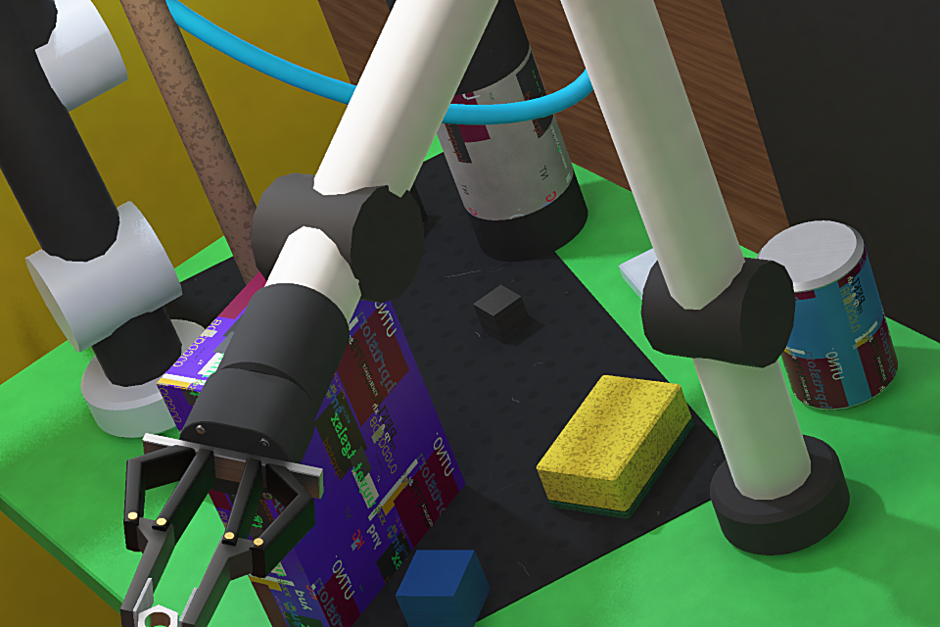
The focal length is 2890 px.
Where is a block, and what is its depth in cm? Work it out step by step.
Pixel: (502, 313)
Edge pixels: (488, 294), (516, 334)
Size in pixels = sqrt((516 - 488)^2 + (334 - 294)^2) = 49 px
True size ≈ 3.6 cm
Distance = focal length * true size / size in pixels = 2890 * 3.6 / 49 = 212.3 cm
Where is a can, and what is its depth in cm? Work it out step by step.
Pixel: (833, 317)
Edge pixels: (801, 224), (853, 407)
Size in pixels = sqrt((853 - 801)^2 + (407 - 224)^2) = 190 px
True size ≈ 12.7 cm
Distance = focal length * true size / size in pixels = 2890 * 12.7 / 190 = 193.2 cm
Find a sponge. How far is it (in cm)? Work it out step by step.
Pixel: (615, 446)
Edge pixels: (570, 510), (661, 382)
Size in pixels = sqrt((661 - 570)^2 + (510 - 382)^2) = 157 px
True size ≈ 10.7 cm
Distance = focal length * true size / size in pixels = 2890 * 10.7 / 157 = 197.0 cm
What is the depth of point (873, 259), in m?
2.638
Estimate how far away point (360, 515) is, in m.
1.906
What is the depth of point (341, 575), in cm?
189.7
